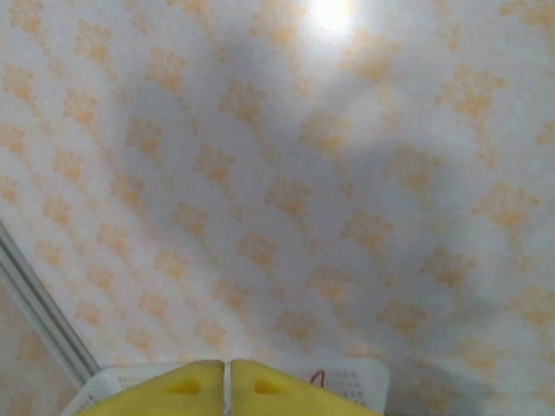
### What's the camera's distance to the point at (110, 205)? Tell me briefly.
Estimated at 28.2 in.

### Along the viewing direction, how far away is the point at (150, 164)? Tell me briefly.
It's about 25.8 in away.

### What's the z-distance of the point at (28, 111) from the camera? Tell me briefly.
Close to 26.6 in.

### Depth to the point at (483, 334), please. Tell me briefly.
Depth: 24.5 in.

### Depth estimate for the point at (310, 245), please. Tell me briefly.
Around 25.2 in.

